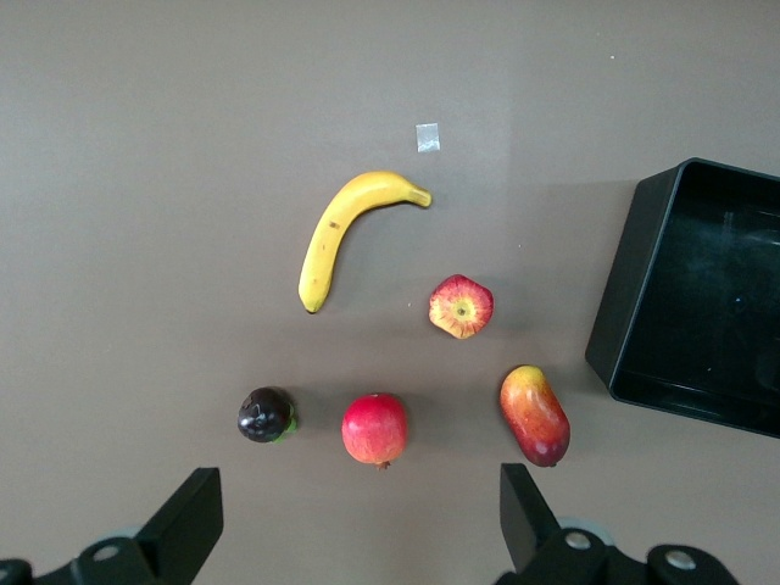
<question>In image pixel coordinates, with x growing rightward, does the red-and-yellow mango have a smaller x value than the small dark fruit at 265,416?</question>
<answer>No.</answer>
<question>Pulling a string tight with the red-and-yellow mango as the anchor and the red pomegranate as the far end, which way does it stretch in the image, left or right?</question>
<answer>Left.</answer>
